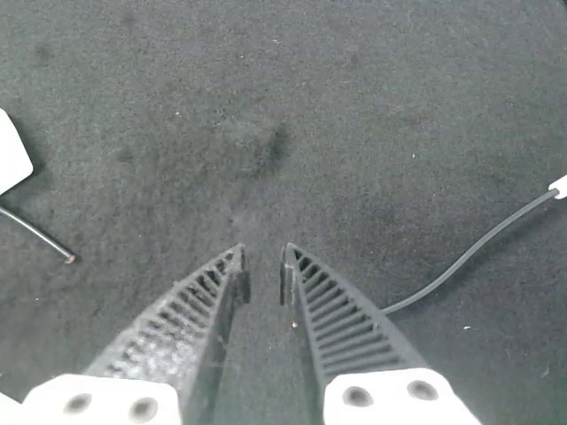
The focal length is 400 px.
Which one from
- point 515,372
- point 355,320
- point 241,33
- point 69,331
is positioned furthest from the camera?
point 241,33

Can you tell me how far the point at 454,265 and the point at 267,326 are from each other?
0.088 meters

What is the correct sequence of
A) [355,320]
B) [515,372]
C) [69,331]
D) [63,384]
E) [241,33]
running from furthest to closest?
[241,33]
[69,331]
[515,372]
[355,320]
[63,384]

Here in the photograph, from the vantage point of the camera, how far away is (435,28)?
0.690ft

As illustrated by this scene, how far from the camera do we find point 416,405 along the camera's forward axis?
2.89 inches

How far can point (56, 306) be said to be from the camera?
196mm

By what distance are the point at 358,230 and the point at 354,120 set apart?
2.22 inches

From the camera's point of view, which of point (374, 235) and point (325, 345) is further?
point (374, 235)

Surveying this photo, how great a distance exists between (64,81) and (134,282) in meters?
0.124

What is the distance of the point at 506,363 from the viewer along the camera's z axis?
0.547 feet

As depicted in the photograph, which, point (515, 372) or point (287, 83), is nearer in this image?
point (515, 372)

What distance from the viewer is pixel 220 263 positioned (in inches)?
4.70

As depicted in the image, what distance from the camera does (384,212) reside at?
0.621 feet

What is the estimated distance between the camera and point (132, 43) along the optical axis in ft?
0.755

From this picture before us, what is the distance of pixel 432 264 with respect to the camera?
7.11 inches

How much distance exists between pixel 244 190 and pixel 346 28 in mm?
104

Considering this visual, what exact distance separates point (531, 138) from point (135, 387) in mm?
196

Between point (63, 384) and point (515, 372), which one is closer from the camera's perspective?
point (63, 384)

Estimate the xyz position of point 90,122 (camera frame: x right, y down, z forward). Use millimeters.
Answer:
(-102, -46, 220)

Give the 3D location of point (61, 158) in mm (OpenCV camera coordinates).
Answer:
(-116, -26, 217)

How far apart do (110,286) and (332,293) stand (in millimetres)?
132

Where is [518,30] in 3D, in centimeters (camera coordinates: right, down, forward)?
(12.2, -9.0, 20.4)

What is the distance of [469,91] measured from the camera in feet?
0.653
